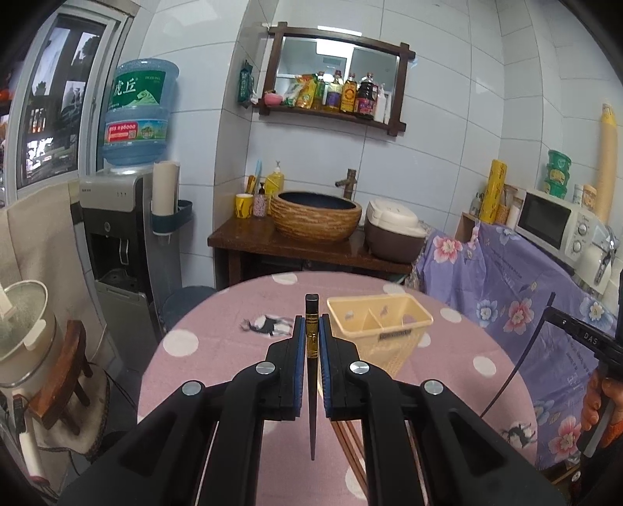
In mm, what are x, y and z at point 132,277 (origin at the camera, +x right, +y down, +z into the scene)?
(-663, 61, 696)

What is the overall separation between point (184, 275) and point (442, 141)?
149.3cm

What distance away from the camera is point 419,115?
101.0 cm

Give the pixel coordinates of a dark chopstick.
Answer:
(312, 311)

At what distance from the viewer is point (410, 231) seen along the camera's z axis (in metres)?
0.78

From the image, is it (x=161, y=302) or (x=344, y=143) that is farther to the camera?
(x=344, y=143)

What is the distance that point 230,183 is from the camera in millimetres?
987

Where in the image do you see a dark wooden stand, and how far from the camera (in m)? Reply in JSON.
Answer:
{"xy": [296, 245], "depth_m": 0.873}

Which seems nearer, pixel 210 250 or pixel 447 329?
pixel 447 329

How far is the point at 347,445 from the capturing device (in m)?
0.25

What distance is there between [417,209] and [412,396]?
4.411ft

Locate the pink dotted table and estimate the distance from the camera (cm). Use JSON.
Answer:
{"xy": [218, 346], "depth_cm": 38.8}

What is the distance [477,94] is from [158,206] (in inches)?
67.09

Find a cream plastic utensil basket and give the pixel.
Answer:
(380, 323)

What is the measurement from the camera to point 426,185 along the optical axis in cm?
117.8

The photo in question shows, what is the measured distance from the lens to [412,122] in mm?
1032

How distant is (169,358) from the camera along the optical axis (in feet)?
1.09

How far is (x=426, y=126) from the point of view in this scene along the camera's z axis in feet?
3.40

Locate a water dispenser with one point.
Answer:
(125, 234)

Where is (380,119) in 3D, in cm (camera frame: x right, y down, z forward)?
(33.0, -68.2, 97.3)

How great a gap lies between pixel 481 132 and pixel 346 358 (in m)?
1.58

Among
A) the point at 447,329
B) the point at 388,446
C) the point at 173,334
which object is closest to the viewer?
the point at 388,446
